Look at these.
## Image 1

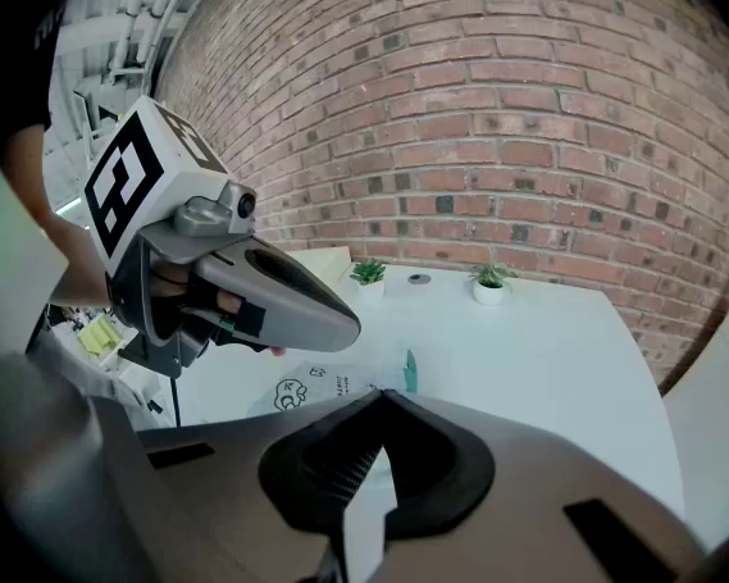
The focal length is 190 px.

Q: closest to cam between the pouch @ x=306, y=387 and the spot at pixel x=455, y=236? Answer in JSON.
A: {"answer": "pouch @ x=306, y=387"}
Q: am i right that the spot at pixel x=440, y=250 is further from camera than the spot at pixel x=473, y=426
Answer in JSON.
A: {"answer": true}
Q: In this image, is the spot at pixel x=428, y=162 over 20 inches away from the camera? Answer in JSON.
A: {"answer": false}
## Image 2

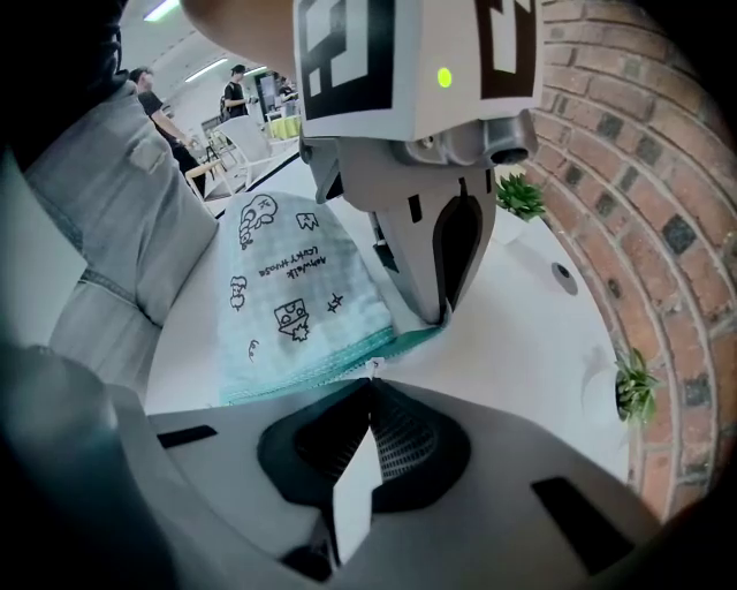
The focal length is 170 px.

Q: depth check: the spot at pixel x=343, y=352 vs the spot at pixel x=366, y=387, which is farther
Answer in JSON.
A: {"answer": "spot at pixel x=343, y=352"}
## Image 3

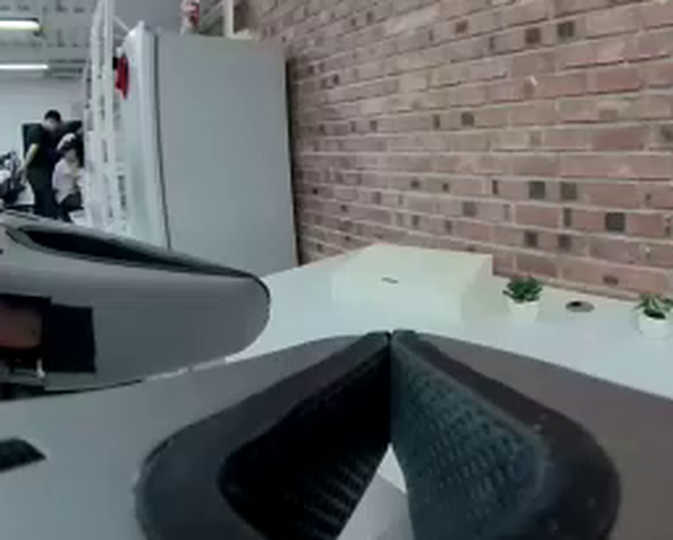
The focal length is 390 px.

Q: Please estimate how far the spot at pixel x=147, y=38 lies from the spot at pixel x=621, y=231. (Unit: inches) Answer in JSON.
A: {"answer_in": 58.0}
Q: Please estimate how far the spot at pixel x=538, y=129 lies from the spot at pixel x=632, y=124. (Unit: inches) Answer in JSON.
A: {"answer_in": 8.5}
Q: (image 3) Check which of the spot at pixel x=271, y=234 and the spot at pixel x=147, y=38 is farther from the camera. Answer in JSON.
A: {"answer": "spot at pixel x=271, y=234"}
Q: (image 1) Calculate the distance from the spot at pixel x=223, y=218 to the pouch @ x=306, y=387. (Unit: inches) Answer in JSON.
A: {"answer_in": 6.7}
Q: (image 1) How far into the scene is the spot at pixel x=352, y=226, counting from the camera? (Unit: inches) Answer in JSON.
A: {"answer_in": 23.0}
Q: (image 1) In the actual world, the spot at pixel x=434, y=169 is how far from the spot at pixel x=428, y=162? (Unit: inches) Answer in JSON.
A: {"answer_in": 0.9}
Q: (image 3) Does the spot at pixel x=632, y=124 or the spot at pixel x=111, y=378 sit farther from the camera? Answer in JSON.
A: {"answer": "spot at pixel x=632, y=124"}
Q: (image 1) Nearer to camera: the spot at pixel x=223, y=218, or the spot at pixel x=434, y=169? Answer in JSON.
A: {"answer": "spot at pixel x=223, y=218"}
